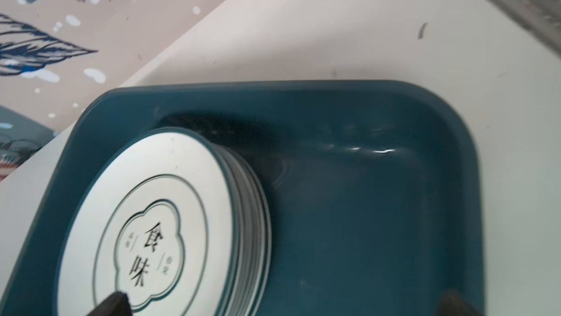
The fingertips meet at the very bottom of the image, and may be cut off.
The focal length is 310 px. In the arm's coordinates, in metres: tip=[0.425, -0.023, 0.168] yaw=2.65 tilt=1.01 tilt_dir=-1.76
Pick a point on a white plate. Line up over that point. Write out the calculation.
White plate: pixel (155, 213)
Going straight down, the gripper lands at: (371, 300)
Error right in the image: about -0.159 m
Error up in the image: about 0.061 m
Image right, in the arm's axes = (cos(yaw), sin(yaw)) = (cos(2.65), sin(2.65)) = (-0.882, 0.472)
Image up, in the arm's axes = (-sin(yaw), cos(yaw)) = (-0.472, -0.882)
Move = error right * image right + error up * image up = -0.159 * (-0.882, 0.472) + 0.061 * (-0.472, -0.882) = (0.111, -0.129) m
Target = tip + move = (0.425, -0.023) + (0.111, -0.129) = (0.536, -0.152) m
Length of the move = sqrt(0.111^2 + (-0.129)^2) = 0.170 m
Lined up before the move (within 0.02 m)? 0.170 >= 0.02, so no
